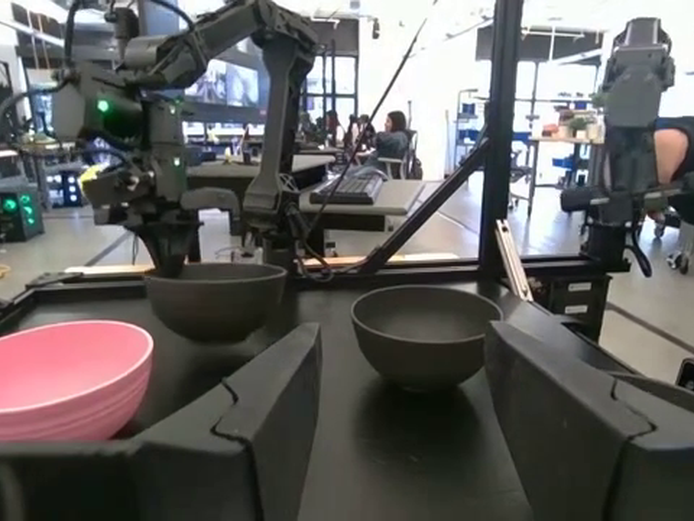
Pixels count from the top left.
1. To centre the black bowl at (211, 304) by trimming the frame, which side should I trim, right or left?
Right
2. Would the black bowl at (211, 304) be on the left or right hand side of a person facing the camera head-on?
Right
